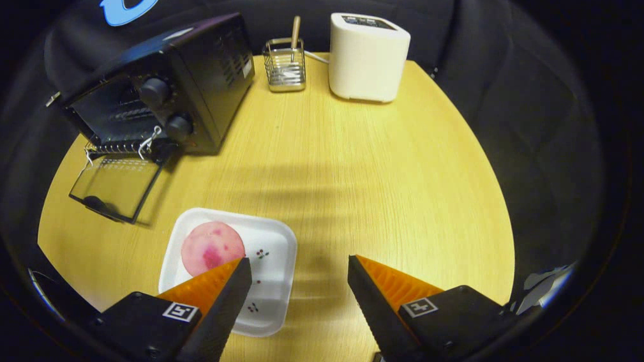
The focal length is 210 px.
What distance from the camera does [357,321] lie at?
0.554 feet

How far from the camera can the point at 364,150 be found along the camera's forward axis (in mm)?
289

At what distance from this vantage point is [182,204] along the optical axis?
23.5 cm

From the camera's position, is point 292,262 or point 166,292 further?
point 292,262

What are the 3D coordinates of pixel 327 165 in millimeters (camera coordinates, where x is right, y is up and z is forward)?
(7, 23, 274)

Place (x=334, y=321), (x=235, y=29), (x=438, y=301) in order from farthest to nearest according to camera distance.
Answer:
(x=235, y=29), (x=334, y=321), (x=438, y=301)

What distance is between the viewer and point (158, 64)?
5.04 inches

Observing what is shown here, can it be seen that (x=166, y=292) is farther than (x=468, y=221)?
No

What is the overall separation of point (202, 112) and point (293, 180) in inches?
6.04

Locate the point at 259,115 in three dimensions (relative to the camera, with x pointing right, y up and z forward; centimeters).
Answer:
(-10.6, 13.0, 33.1)

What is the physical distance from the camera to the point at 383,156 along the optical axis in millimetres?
285

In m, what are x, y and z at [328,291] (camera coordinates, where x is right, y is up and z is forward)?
(0.010, -0.131, 0.189)

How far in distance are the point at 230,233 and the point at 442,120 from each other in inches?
16.17

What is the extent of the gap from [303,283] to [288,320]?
51mm

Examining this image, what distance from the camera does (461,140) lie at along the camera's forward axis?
31.1 cm

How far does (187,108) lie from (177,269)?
224mm

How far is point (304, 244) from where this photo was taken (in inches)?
8.55

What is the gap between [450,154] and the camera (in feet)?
0.958

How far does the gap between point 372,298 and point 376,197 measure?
168mm

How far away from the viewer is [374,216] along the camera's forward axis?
0.774 ft

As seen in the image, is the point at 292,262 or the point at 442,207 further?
the point at 442,207

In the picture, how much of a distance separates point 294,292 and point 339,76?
14.30 inches

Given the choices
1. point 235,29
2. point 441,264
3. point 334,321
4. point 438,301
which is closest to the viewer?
point 438,301
